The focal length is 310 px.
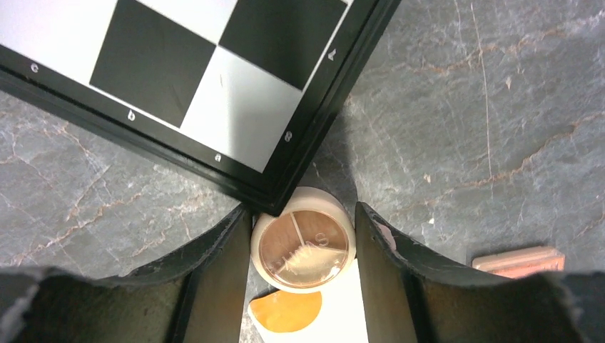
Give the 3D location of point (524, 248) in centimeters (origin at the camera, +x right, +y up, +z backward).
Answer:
(12.1, -4.2, -17.0)

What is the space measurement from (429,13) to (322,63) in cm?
5.8

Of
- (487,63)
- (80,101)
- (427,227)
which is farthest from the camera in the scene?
(427,227)

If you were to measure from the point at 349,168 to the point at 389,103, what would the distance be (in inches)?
1.41

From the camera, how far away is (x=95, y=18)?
106 mm

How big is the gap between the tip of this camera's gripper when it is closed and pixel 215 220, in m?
0.044

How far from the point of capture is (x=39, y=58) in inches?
4.27

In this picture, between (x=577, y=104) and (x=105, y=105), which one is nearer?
(x=105, y=105)

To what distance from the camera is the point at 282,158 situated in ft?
0.410

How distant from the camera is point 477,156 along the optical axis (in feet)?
0.501

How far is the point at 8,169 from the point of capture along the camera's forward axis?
0.138 m

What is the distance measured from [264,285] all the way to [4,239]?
0.127m

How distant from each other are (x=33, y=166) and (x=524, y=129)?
0.232 meters

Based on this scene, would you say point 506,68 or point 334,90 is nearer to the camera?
point 334,90

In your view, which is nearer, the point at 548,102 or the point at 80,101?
the point at 80,101

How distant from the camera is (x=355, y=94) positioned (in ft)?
0.459

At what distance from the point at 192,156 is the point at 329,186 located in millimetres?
65

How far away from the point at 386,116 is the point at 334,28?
4.9cm

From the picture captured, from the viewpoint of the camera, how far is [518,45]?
139 millimetres

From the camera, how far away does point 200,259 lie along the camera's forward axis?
82 mm

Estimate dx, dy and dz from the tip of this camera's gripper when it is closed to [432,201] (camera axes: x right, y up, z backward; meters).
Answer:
(0.066, 0.003, -0.009)

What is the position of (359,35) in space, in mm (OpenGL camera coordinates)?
(19, 50, -113)

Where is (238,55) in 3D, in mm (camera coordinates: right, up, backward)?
(-25, 43, -113)

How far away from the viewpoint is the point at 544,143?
0.503ft

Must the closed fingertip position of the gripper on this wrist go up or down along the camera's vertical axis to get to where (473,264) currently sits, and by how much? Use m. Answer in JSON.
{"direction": "down", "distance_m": 0.031}

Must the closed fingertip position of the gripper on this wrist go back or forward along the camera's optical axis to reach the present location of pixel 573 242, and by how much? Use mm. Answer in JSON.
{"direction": "forward", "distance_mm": 22}

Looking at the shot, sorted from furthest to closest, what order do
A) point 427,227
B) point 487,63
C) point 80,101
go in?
point 427,227
point 487,63
point 80,101
